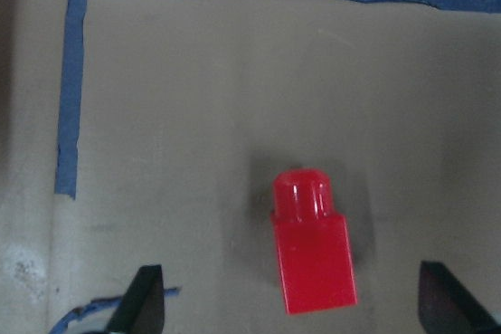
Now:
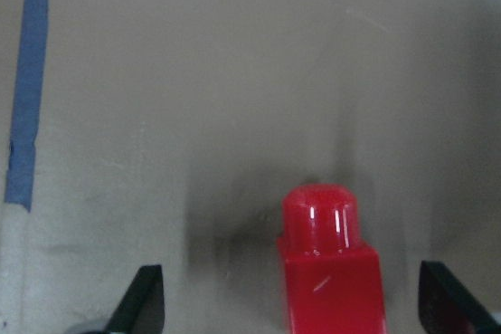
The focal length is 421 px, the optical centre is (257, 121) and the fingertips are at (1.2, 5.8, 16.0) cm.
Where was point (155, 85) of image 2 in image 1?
[169, 96]
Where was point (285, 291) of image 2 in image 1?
[276, 253]
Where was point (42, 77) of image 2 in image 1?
[81, 93]
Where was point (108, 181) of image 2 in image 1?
[135, 173]
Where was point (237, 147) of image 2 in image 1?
[236, 142]
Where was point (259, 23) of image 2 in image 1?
[250, 44]
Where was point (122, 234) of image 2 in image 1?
[148, 215]
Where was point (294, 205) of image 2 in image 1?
[281, 184]
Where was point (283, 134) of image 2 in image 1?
[272, 131]
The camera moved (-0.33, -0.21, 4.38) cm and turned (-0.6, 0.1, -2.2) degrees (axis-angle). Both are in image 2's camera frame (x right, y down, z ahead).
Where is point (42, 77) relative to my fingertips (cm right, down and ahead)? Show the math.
Match in image 1: (81, 93)
Lens distortion: small
Corrected for the turn = (81, 93) rotated by (0.6, -0.1, 2.2) degrees = (81, 82)
Shift in x = 81 - 42 = 39 px
Pixels from centre = 81 - 257 = -176 px
Depth = (focal length * move right - pixels from centre * move ahead) / shift = (421 * (-0.33) - (-176) * 4.38) / 39 = (-138.93 - (-770.88)) / 39 = 631.95 / 39 = 16.2 cm
Right of the camera = (x - centre x) * depth / focal length = (42 - 257) * 16.2 / 421 = -8.3 cm
Down from the camera = (y - centre y) * depth / focal length = (77 - 121) * 16.2 / 421 = -1.7 cm
Offset = (right, down, depth) - fingertips = (-8.3, -1.7, 16.2) - (1.2, 5.8, 16.0) = (-9.5, -7.5, 0.2) cm
Would closing now pinch that exact spot? no
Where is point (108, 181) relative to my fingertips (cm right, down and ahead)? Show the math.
Match in image 1: (135, 173)
Lens distortion: small
Corrected for the turn = (135, 173) rotated by (0.6, -0.1, 2.2) degrees = (133, 164)
Shift in x = 133 - 108 = 25 px
Pixels from centre = 133 - 257 = -124 px
Depth = (focal length * move right - pixels from centre * move ahead) / shift = (421 * (-0.33) - (-124) * 4.38) / 25 = (-138.93 - (-543.12)) / 25 = 404.19 / 25 = 16.2 cm
Right of the camera = (x - centre x) * depth / focal length = (108 - 257) * 16.2 / 421 = -5.7 cm
Down from the camera = (y - centre y) * depth / focal length = (181 - 121) * 16.2 / 421 = 2.3 cm
Offset = (right, down, depth) - fingertips = (-5.7, 2.3, 16.2) - (1.2, 5.8, 16.0) = (-6.9, -3.5, 0.2) cm
Would closing now pinch that exact spot? no
